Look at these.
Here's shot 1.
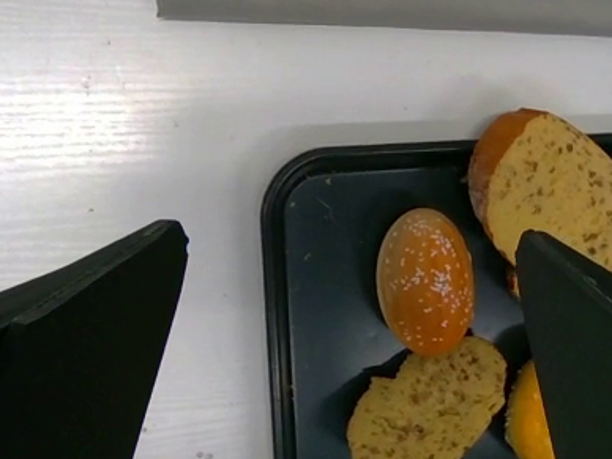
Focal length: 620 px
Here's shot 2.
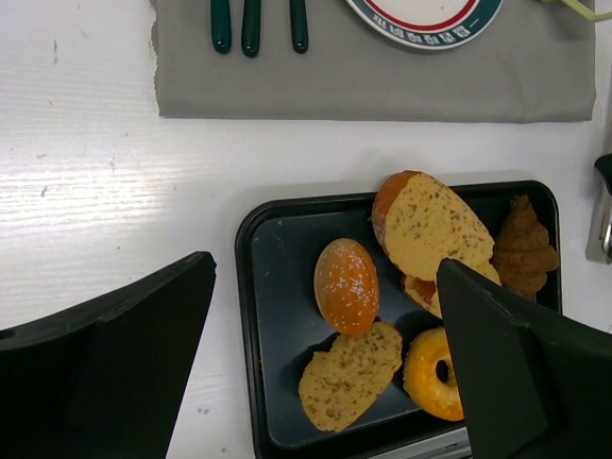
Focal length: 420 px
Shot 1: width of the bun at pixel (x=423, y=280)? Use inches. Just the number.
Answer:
2.1
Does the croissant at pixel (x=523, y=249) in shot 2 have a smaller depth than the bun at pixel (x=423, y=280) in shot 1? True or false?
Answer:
false
